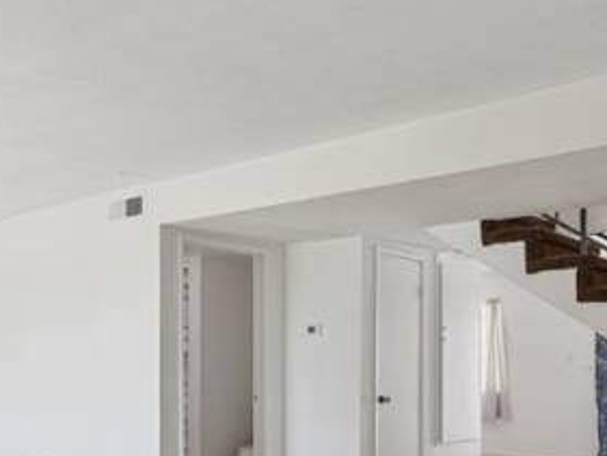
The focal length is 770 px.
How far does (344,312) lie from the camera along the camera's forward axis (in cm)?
629

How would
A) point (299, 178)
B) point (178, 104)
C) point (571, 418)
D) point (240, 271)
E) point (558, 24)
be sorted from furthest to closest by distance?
point (571, 418) → point (240, 271) → point (299, 178) → point (178, 104) → point (558, 24)

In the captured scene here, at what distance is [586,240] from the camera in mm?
6286

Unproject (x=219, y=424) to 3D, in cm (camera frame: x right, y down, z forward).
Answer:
(-85, 199, 752)

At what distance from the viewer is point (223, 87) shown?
3826 millimetres

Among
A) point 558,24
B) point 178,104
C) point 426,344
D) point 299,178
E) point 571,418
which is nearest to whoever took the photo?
point 558,24

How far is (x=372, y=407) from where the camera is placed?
6108 millimetres

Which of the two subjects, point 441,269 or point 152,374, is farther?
point 441,269

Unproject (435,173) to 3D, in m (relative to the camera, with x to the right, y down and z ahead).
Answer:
(0.68, -0.26, 4.25)

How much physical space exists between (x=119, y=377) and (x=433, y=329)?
2.84 metres

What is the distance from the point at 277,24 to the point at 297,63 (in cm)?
40

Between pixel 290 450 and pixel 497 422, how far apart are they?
5123 mm

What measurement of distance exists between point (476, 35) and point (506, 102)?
2.60ft

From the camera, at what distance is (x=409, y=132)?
14.4 feet

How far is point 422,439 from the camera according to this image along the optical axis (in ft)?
21.8

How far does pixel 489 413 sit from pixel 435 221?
5.91 m

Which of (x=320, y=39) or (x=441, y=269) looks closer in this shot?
(x=320, y=39)

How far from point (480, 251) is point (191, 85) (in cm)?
339

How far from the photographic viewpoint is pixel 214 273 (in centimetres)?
789

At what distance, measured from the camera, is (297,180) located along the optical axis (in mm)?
4903

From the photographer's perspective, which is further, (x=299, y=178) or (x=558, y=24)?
(x=299, y=178)

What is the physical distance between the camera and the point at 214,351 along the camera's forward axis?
7.65 metres

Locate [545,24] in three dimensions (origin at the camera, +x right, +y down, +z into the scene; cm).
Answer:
(92, -76, 323)
